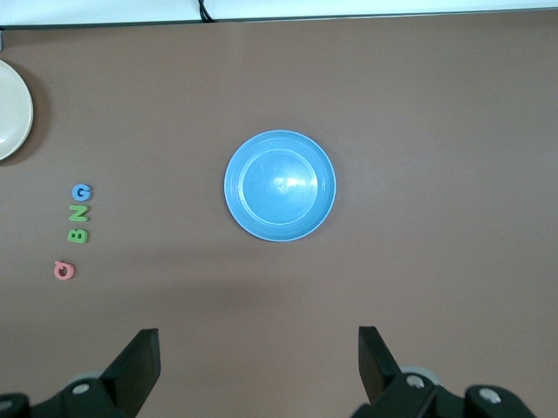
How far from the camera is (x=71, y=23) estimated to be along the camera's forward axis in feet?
2.03

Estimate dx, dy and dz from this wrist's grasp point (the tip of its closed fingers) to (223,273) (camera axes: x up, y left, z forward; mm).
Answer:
(-58, 96, 461)

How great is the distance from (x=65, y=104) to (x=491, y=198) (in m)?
0.81

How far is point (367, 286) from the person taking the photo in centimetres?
62.1

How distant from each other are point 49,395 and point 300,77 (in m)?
0.76

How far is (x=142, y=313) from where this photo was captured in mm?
628

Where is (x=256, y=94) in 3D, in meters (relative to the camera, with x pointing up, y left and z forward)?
(0.213, 0.045, 0.620)

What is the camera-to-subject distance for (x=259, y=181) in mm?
616

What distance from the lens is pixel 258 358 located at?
62.6 centimetres

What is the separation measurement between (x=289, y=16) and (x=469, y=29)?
0.33 meters

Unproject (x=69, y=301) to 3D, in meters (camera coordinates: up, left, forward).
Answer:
(-0.172, 0.399, 0.630)

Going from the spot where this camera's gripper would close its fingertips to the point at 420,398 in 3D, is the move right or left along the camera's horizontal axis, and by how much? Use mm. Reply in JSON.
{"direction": "right", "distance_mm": 51}

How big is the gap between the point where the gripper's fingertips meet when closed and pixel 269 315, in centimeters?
48.0

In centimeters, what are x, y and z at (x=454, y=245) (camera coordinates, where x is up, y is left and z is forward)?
(-6.4, -32.0, 61.8)

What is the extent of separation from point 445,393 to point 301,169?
525 millimetres

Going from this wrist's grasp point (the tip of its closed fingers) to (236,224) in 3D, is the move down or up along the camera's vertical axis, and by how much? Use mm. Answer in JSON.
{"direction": "up", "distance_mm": 34}

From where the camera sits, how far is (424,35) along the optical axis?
61.4 cm

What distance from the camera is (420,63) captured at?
61.5cm

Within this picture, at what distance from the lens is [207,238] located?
24.59 inches

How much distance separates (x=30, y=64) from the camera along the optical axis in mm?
625

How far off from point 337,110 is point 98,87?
1.468 feet

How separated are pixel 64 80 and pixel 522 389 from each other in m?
1.03
